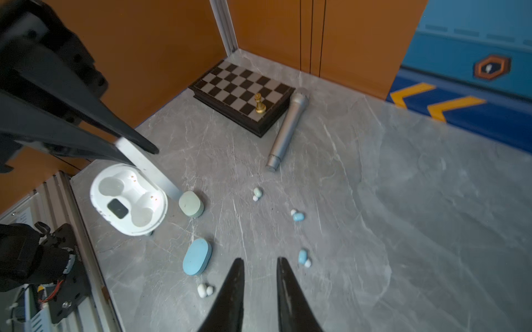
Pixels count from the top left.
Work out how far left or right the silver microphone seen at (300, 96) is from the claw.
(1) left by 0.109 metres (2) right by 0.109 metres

2

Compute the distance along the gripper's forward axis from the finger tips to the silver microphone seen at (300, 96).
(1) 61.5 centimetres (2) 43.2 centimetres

2

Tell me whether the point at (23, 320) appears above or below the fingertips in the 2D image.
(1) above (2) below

2

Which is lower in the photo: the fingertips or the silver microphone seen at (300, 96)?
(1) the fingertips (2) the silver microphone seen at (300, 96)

1

